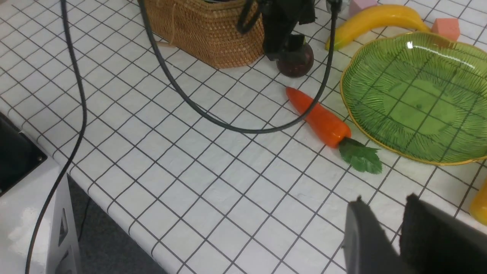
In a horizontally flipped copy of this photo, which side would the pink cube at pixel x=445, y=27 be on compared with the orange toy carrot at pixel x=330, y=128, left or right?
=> left
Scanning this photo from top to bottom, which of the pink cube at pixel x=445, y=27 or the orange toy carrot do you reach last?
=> the orange toy carrot
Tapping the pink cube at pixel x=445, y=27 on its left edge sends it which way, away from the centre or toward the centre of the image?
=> away from the centre
